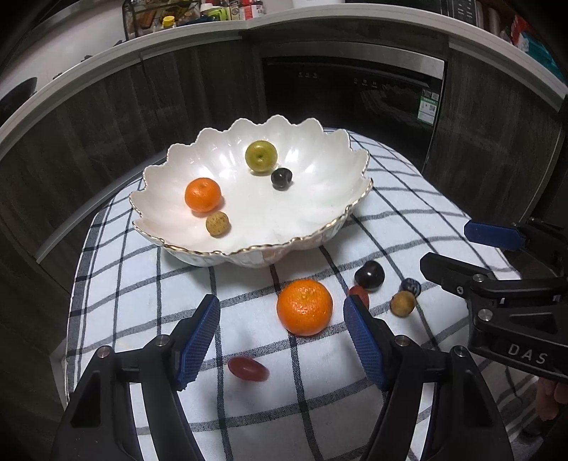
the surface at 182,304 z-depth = 19.0cm
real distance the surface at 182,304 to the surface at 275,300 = 9.1cm
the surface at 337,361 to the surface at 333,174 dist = 22.3cm
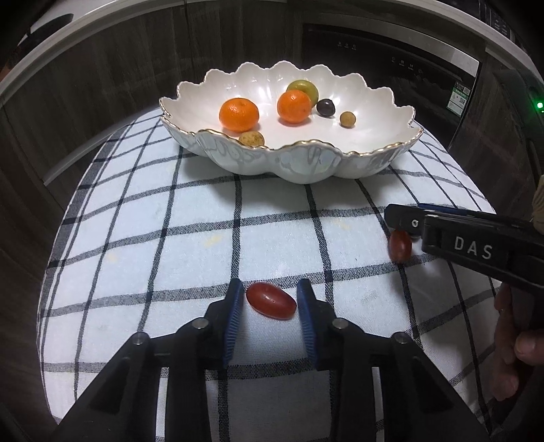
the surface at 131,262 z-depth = 13.5cm
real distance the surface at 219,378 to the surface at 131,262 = 10.6cm
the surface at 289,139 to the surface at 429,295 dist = 20.6cm
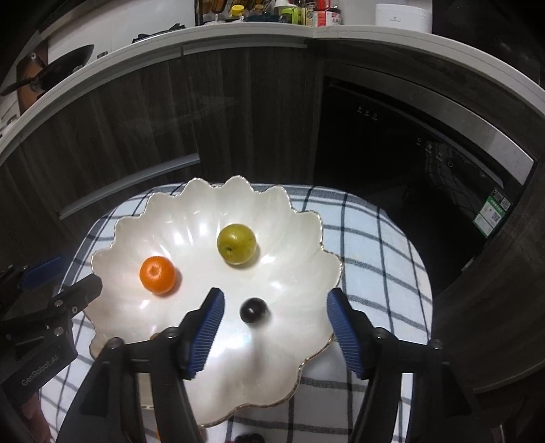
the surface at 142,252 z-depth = 24.3cm
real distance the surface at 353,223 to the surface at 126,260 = 32.9cm
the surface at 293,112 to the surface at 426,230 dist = 52.3cm
